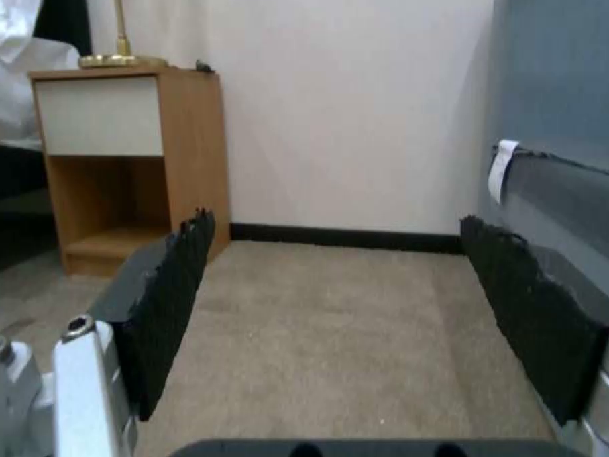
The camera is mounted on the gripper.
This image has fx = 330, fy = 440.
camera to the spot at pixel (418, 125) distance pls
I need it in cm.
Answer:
99.3
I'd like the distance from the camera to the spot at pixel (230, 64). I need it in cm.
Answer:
109.3
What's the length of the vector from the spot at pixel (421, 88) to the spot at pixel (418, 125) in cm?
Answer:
8.1
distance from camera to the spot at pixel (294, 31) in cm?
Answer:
102.6
